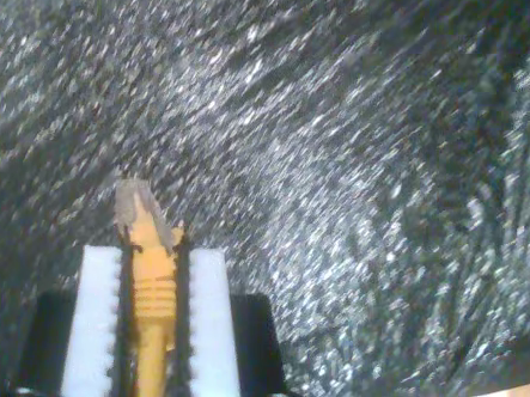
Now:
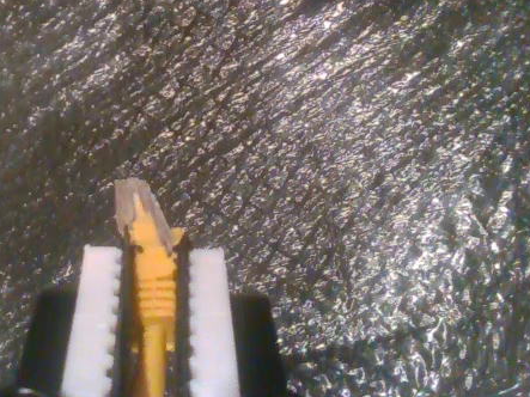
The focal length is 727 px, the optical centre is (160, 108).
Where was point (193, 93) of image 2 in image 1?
[139, 137]
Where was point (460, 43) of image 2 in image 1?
[354, 93]
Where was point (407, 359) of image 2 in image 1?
[325, 355]
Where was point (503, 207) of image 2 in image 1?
[394, 224]
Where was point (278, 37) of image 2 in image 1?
[209, 90]
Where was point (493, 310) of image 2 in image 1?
[393, 310]
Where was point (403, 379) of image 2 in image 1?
[322, 373]
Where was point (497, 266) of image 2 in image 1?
[393, 273]
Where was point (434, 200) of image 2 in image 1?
[340, 220]
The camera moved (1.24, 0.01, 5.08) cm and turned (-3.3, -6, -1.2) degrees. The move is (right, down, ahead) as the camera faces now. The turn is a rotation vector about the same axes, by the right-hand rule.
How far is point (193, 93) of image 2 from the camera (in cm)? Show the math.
Same point in image 1: (139, 137)
Lens distortion: small
With the camera's turn undone = (139, 137) rotated by (3.3, 6, 1.2) degrees = (215, 95)
Shift in x = 215 - 193 = 22 px
Pixels from centre = 215 - 160 = 55 px
Depth = (focal length * move right - pixels from centre * move ahead) / shift = (727 * 1.24 - 55 * 5.08) / 22 = (901.48 - 279.4) / 22 = 622.08 / 22 = 28.3 cm
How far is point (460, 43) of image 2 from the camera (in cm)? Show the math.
Same point in image 1: (354, 93)
Lens distortion: small
With the camera's turn undone = (354, 93) rotated by (3.3, 6, 1.2) degrees = (440, 55)
Shift in x = 440 - 460 = -20 px
Pixels from centre = 440 - 160 = 280 px
Depth = (focal length * move right - pixels from centre * move ahead) / shift = (727 * 1.24 - 280 * 5.08) / (-20) = (901.48 - 1422.4) / (-20) = -520.92 / (-20) = 26.0 cm
